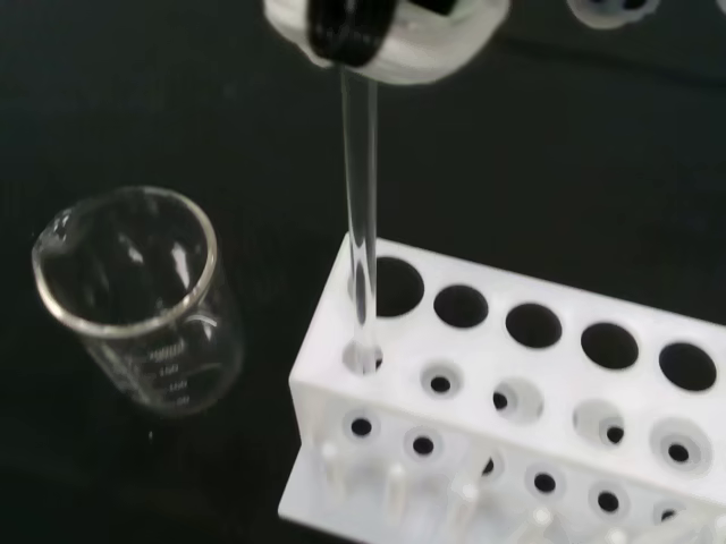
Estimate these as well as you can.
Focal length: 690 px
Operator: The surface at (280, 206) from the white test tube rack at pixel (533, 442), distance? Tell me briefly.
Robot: Somewhere around 8.6 inches.
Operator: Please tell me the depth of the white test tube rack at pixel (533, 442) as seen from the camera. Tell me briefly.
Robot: 9.4 inches or so.
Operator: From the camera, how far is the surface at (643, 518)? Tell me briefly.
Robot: Depth: 12.1 inches.
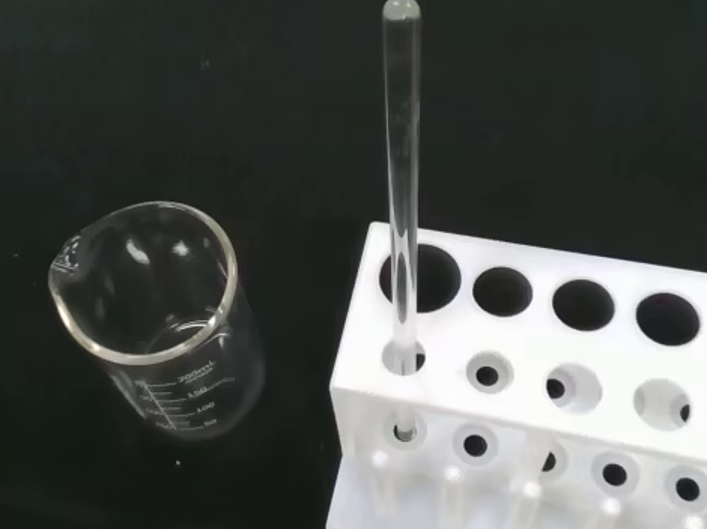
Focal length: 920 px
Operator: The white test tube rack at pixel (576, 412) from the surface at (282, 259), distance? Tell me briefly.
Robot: Somewhere around 7.2 inches.
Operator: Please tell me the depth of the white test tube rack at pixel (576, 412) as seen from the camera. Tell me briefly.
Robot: 12.4 inches or so.
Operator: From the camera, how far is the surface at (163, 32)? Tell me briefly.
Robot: Depth: 20.9 inches.
